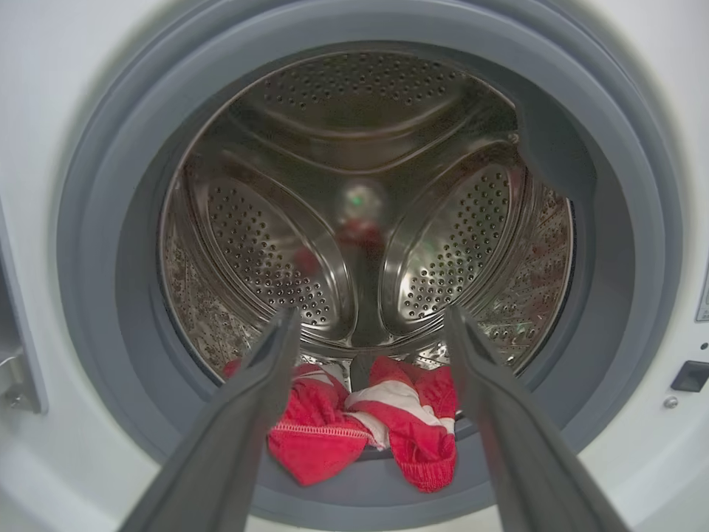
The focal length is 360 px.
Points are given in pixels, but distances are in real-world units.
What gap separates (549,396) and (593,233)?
11.8cm

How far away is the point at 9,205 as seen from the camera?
0.167m

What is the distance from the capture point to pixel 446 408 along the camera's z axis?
1.048 feet

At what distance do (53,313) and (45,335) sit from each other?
0.016 meters

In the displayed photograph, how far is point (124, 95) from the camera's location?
151mm

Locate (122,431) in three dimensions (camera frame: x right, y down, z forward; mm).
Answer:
(-144, 103, 219)

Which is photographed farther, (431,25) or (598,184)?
(598,184)

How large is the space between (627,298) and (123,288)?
0.275m

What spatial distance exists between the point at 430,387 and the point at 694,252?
23.5cm

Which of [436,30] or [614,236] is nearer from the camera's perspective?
[436,30]

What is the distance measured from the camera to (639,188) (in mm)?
163

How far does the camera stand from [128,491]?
23.7 centimetres

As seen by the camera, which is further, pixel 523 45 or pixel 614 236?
pixel 614 236

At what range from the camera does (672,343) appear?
200mm

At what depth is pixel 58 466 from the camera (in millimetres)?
226

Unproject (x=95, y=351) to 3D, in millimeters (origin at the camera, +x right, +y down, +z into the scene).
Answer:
(-140, 46, 195)

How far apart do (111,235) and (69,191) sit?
25 mm

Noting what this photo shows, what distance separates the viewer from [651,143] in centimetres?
15.6

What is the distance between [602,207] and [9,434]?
0.371 meters

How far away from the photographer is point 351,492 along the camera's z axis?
265 millimetres

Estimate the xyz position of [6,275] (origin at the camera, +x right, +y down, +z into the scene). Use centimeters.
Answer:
(-16.9, 0.5, 17.5)
